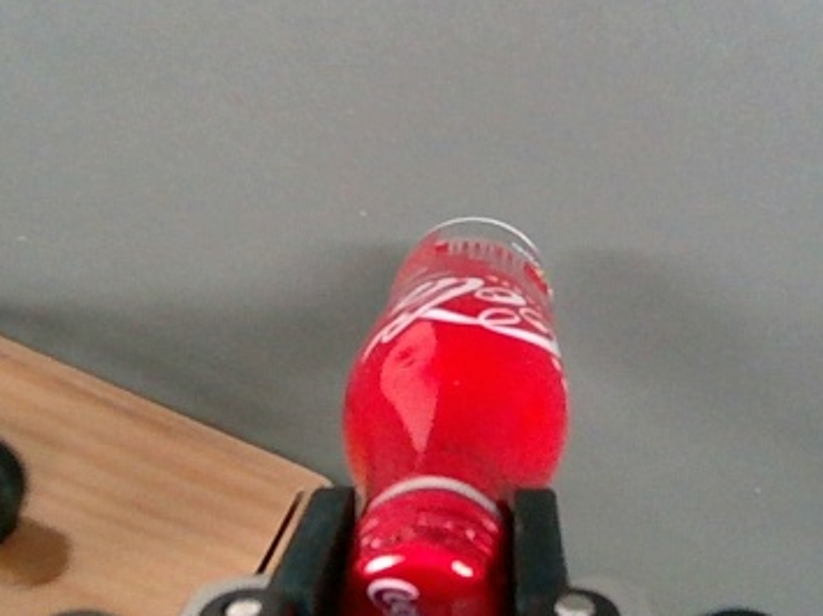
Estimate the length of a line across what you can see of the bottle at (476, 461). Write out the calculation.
Real size ≈ 4.2 cm
Endpoints: (349, 457), (556, 464)
Size in pixels = √((556 − 349)² + (464 − 457)²) = 207 px
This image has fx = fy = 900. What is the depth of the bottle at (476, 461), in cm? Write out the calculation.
Distance from the camera = focal length × real size / size in pixels = 900 × 4.2 / 207 = 18.3 cm
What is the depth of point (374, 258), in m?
0.41
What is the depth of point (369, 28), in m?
0.39
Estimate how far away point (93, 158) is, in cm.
40.3
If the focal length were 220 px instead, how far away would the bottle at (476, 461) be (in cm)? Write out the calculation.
Distance from the camera = focal length × real size / size in pixels = 220 × 4.2 / 207 = 4.5 cm
